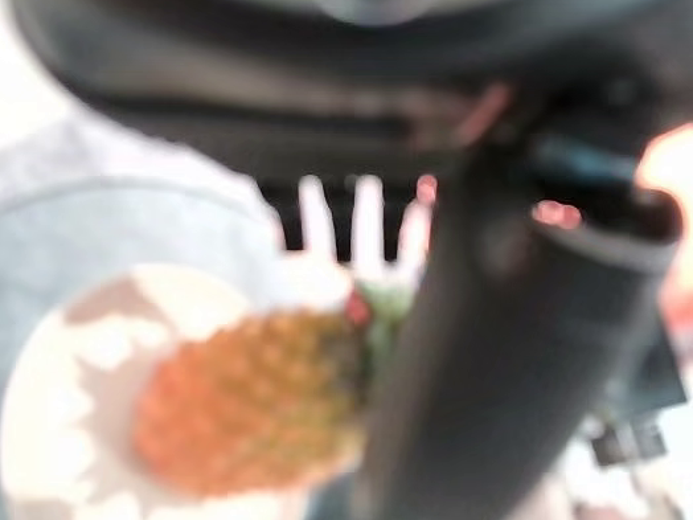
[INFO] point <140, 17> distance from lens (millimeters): 45
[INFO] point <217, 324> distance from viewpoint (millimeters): 205
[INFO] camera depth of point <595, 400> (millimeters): 56
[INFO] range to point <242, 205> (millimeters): 312
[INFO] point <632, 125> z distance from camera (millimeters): 48
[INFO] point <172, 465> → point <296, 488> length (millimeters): 57
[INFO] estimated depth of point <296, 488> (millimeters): 182
